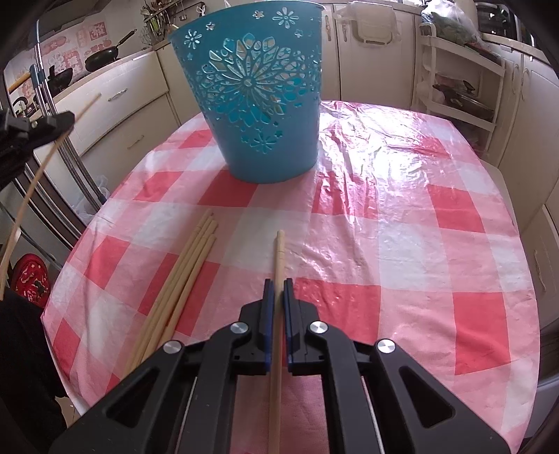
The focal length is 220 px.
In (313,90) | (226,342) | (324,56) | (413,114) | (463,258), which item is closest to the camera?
(226,342)

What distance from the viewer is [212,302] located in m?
0.136

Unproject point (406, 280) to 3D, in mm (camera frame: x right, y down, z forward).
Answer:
(85, 31, 124)

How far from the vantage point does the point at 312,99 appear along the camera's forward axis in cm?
15.4

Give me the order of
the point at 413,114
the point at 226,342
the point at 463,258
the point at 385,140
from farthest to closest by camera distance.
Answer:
the point at 413,114 > the point at 385,140 > the point at 463,258 > the point at 226,342

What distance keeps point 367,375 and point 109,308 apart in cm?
19.9

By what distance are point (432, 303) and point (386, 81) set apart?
120.6 centimetres

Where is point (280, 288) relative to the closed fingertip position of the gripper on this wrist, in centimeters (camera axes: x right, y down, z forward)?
(0.0, -0.2, 0.4)

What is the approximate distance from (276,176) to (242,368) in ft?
0.552

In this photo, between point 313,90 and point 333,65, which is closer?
point 313,90

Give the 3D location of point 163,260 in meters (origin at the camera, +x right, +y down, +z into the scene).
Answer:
(-0.099, 0.022, 0.165)

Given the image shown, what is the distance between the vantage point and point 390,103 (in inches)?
36.10

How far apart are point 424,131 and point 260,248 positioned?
0.299 meters

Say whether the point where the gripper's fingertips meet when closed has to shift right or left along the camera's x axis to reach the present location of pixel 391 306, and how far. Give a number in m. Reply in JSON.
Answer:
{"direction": "right", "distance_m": 0.068}

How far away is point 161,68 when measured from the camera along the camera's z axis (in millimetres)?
1002

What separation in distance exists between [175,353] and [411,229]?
17.3 centimetres

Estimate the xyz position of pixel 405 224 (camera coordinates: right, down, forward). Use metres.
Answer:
(0.102, -0.008, 0.153)

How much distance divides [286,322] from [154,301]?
0.110m

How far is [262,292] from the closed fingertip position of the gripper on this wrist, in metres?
0.015

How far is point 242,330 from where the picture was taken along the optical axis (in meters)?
0.080

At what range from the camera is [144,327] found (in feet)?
0.412

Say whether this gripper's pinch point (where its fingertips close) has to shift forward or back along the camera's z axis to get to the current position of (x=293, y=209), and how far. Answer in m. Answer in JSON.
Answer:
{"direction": "forward", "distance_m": 0.051}

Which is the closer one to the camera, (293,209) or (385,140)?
(293,209)

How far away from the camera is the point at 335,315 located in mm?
120

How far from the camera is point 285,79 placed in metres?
0.128

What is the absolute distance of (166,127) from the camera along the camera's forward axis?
1.328m
